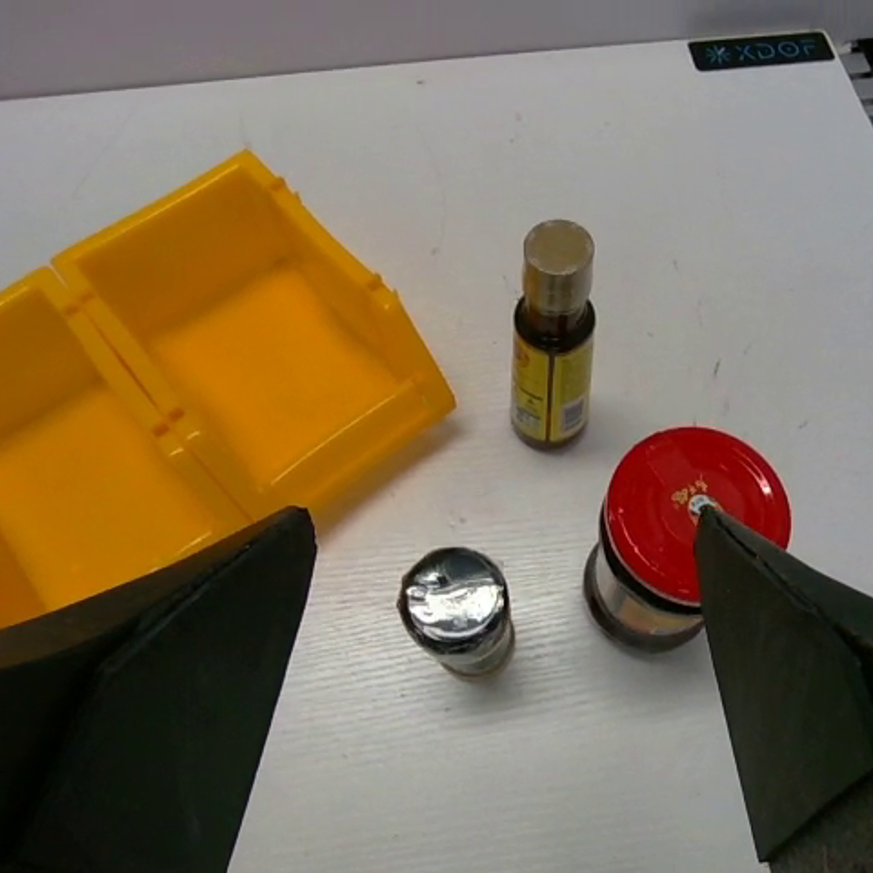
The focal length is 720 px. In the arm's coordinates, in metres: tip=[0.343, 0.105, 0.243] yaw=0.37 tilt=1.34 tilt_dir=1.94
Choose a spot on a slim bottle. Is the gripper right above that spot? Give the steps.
Slim bottle: at (555, 319)
Spot straight below the gripper: (525, 679)
Gap right in the image ≈ 0.013 m
Gap up in the image ≈ 0.131 m
Image right, in the arm's axes = (cos(yaw), sin(yaw)) = (cos(0.37), sin(0.37)) = (0.932, 0.362)
Image up, in the arm's axes = (-sin(yaw), cos(yaw)) = (-0.362, 0.932)
Move = gap right * image right + gap up * image up = 0.013 * (0.932, 0.362) + 0.131 * (-0.362, 0.932) = (-0.035, 0.127) m
Target = tip + move = (0.343, 0.105) + (-0.035, 0.127) = (0.308, 0.232) m
Distance to move = sqrt((-0.035)^2 + 0.127^2) = 0.132 m
Lined up (within 0.02 m)? 0.132 >= 0.02, so no
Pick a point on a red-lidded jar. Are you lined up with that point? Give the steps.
Red-lidded jar: at (684, 471)
Spot straight below the gripper: (525, 679)
Gap right in the image ≈ 0.060 m
Gap up in the image ≈ 0.054 m
Image right, in the arm's axes = (cos(yaw), sin(yaw)) = (cos(0.37), sin(0.37)) = (0.932, 0.362)
Image up, in the arm's axes = (-sin(yaw), cos(yaw)) = (-0.362, 0.932)
Move = gap right * image right + gap up * image up = 0.060 * (0.932, 0.362) + 0.054 * (-0.362, 0.932) = (0.036, 0.072) m
Target = tip + move = (0.343, 0.105) + (0.036, 0.072) = (0.379, 0.177) m
Distance to move = sqrt(0.036^2 + 0.072^2) = 0.080 m
Lined up (within 0.02 m)? 0.080 >= 0.02, so no
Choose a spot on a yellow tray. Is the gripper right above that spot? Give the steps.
Yellow tray: at (211, 373)
Spot straight below the gripper: (525, 679)
Gap right in the image ≈ -0.189 m
Gap up in the image ≈ 0.172 m
Image right, in the arm's axes = (cos(yaw), sin(yaw)) = (cos(0.37), sin(0.37)) = (0.932, 0.362)
Image up, in the arm's axes = (-sin(yaw), cos(yaw)) = (-0.362, 0.932)
Move = gap right * image right + gap up * image up = -0.189 * (0.932, 0.362) + 0.172 * (-0.362, 0.932) = (-0.238, 0.092) m
Target = tip + move = (0.343, 0.105) + (-0.238, 0.092) = (0.105, 0.197) m
Distance to move = sqrt((-0.238)^2 + 0.092^2) = 0.255 m
Lined up (within 0.02 m)? 0.255 >= 0.02, so no
